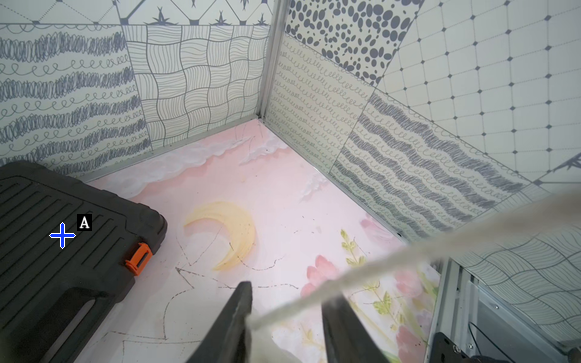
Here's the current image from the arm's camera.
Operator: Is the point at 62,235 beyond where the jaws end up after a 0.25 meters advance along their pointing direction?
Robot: No
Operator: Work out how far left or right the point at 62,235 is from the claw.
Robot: Around 0.326 meters left.
